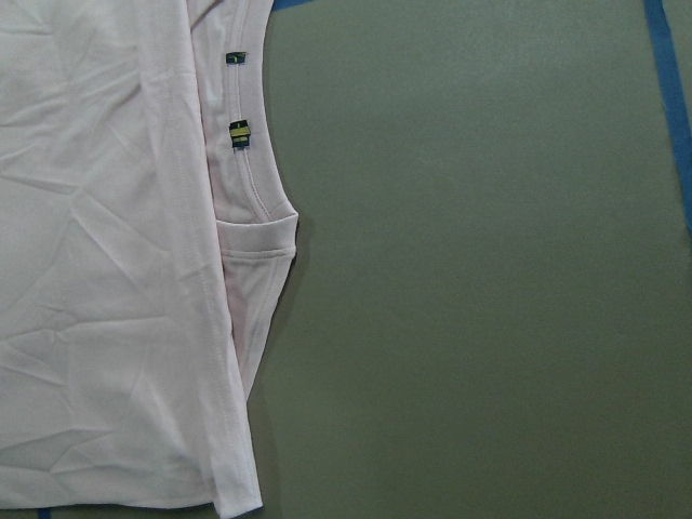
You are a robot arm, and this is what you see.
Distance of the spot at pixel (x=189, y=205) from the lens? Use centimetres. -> 30.6 centimetres
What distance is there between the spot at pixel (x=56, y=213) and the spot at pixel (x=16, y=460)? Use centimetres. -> 16.2 centimetres
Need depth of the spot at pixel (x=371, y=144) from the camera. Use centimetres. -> 28.9 centimetres
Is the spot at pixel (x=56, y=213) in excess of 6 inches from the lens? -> Yes
